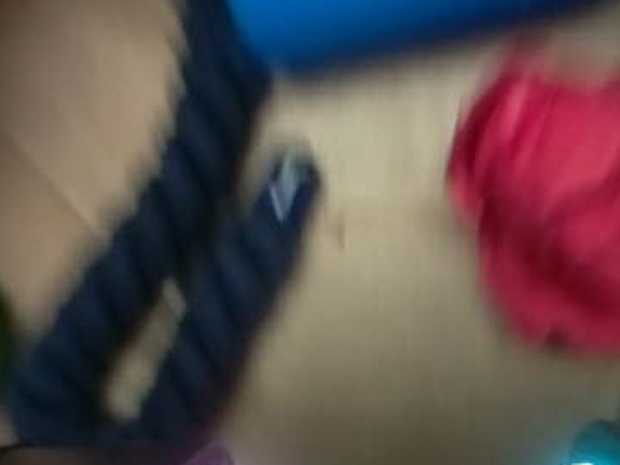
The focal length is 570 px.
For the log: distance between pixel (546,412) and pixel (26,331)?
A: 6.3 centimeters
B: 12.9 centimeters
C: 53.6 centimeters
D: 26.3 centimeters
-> B
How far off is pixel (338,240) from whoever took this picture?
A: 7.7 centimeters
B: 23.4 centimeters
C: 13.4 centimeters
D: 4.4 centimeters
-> C
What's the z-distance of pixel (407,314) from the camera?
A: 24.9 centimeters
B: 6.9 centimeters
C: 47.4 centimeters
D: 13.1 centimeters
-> D
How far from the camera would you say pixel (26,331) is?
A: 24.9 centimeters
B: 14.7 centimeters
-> B
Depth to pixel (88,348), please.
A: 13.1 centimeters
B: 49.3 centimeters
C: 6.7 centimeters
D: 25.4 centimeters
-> A
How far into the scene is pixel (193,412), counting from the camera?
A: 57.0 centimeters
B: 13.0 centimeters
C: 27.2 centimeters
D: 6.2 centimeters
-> B
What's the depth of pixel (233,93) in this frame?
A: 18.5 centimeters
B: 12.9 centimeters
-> B
